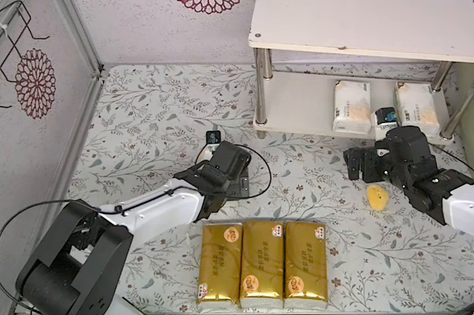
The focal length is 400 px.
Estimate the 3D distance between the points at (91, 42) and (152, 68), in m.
0.193
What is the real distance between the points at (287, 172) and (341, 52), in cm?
36.2
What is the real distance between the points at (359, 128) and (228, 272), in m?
0.445
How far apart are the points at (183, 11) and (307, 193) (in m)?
0.609
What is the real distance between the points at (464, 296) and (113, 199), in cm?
79.8
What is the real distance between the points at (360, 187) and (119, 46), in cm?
81.9
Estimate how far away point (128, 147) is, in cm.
105.5
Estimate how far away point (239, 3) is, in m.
1.127
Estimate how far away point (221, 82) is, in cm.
120.3
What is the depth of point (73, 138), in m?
1.127
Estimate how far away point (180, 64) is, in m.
1.248
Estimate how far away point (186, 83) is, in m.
1.198
